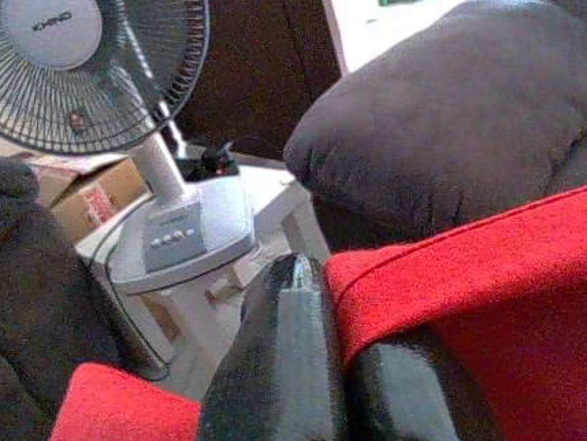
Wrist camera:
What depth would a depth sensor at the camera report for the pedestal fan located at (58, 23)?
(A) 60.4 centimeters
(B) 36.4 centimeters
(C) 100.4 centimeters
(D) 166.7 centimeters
A
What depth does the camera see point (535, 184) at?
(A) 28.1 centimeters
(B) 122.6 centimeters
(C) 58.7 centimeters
C
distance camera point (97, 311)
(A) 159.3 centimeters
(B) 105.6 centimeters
B
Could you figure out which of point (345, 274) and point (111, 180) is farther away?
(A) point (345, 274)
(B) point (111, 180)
B
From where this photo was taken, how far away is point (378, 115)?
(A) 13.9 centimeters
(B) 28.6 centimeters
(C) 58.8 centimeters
C
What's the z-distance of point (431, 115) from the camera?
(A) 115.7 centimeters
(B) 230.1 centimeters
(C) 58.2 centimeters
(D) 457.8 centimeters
C
